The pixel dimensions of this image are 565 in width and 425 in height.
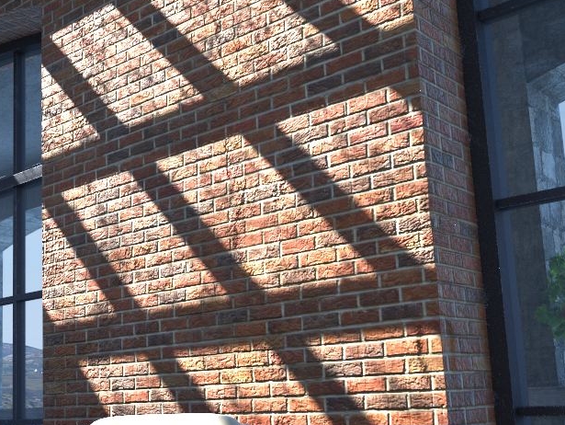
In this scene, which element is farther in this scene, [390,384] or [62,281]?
[62,281]

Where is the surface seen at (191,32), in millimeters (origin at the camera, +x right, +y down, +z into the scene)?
(-450, -881, 4041)

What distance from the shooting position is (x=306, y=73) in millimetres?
3553

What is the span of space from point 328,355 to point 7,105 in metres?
3.66

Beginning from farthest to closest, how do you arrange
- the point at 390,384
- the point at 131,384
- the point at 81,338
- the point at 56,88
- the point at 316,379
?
the point at 56,88
the point at 81,338
the point at 131,384
the point at 316,379
the point at 390,384

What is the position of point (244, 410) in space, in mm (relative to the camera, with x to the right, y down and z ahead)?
(-163, 860, 3492)

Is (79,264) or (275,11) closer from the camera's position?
(275,11)

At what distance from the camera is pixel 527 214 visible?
3359mm

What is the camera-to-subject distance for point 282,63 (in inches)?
143

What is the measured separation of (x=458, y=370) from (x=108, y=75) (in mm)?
2473

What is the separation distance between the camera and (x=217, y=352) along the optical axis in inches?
143

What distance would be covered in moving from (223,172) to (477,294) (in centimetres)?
126

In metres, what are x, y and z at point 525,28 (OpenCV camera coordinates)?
(1.00, -0.75, 3.49)

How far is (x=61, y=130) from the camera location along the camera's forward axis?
4.61 m

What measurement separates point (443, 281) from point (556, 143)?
764mm

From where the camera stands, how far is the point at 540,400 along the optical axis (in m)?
3.21

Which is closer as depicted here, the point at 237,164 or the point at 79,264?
the point at 237,164

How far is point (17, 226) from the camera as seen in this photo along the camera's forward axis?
18.2ft

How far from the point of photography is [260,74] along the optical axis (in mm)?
3716

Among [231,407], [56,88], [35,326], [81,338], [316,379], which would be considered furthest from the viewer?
[35,326]

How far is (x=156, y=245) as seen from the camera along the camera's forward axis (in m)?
3.98

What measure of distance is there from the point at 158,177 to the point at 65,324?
101cm

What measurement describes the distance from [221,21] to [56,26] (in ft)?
4.46
